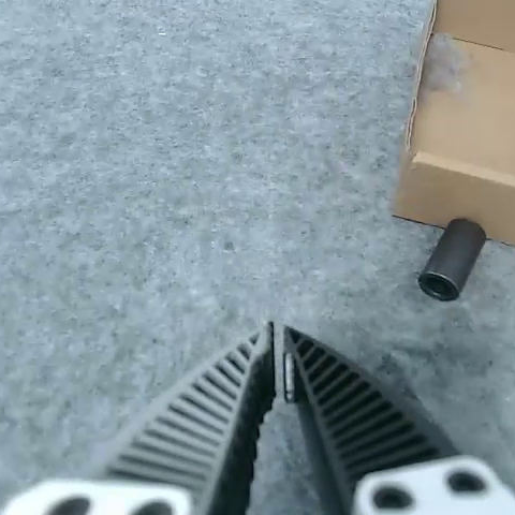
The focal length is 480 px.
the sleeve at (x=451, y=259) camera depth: 19.5 cm
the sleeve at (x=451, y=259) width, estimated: 1.7 cm
